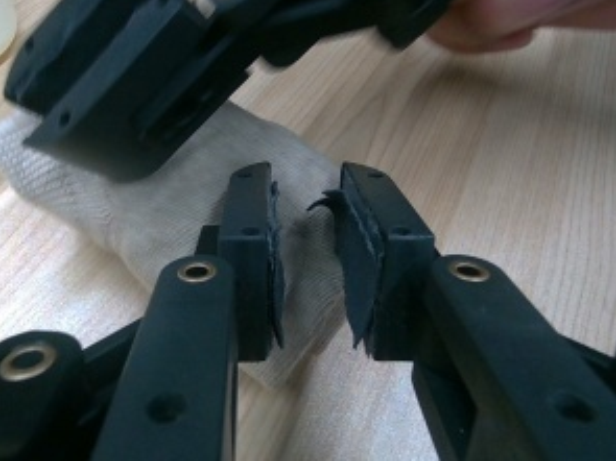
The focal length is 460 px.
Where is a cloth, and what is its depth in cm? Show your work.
Location: (143, 215)
Edges: (130, 270), (252, 116)
Apparent span = √((252 - 130)² + (270 - 116)²) = 196 px
Actual span ≈ 4.4 cm
Distance from the camera = focal length · actual span / apparent span = 460 · 4.4 / 196 = 10.3 cm
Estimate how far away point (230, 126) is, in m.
0.101
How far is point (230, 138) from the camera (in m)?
0.099
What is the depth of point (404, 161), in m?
0.153
